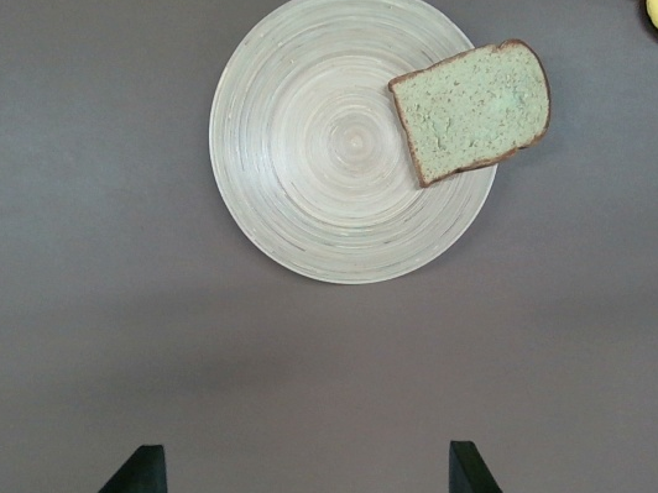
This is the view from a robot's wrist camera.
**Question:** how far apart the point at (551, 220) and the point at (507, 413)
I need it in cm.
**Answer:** 23.6 cm

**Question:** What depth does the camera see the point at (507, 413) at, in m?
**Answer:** 0.564 m

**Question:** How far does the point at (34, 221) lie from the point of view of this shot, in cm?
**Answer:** 56.7 cm

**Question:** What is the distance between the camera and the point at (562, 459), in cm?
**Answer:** 56.7 cm

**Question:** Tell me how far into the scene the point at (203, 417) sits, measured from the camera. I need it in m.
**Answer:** 0.587 m

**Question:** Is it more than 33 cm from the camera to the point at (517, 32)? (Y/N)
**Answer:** Y

